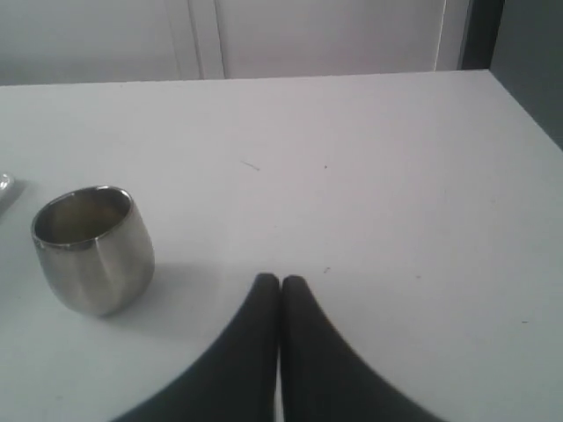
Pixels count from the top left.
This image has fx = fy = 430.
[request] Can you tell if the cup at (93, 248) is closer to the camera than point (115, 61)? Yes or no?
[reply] yes
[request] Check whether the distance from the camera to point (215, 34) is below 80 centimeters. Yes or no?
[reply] no
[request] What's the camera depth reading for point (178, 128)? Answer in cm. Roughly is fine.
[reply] around 59 centimeters
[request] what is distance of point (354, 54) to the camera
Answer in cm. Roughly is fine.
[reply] around 111 centimeters
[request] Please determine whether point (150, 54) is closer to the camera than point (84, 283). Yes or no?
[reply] no
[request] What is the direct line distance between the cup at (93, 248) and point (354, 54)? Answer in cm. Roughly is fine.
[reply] around 96 centimeters
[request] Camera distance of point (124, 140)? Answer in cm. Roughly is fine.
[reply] around 57 centimeters
